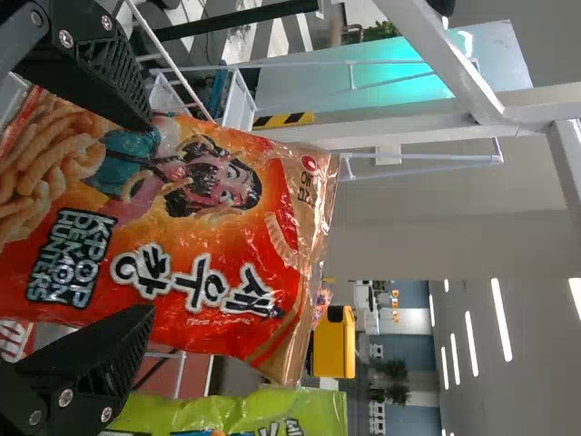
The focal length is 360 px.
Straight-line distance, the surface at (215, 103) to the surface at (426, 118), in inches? roughly 89.4 inches
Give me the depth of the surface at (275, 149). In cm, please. roughly 25.6 centimetres
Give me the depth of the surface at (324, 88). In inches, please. roughly 77.4 inches
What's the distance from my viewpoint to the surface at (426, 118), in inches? roughly 10.1 inches
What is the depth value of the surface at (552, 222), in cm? roughly 144.3 centimetres
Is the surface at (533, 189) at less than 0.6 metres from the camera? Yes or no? no
